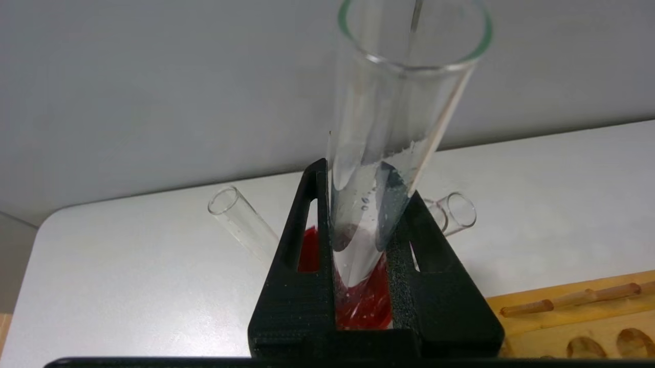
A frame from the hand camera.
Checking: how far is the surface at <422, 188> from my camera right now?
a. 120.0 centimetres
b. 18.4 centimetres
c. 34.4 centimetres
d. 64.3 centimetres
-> c.
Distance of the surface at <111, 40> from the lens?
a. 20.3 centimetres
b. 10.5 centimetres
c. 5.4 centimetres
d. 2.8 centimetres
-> a.
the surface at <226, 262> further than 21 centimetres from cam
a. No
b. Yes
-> b.
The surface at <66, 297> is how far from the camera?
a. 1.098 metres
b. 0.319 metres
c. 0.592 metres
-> b.
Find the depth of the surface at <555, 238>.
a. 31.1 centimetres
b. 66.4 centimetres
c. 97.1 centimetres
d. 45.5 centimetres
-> a.
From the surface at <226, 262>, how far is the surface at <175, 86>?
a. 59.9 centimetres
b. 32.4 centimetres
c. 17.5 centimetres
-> c.
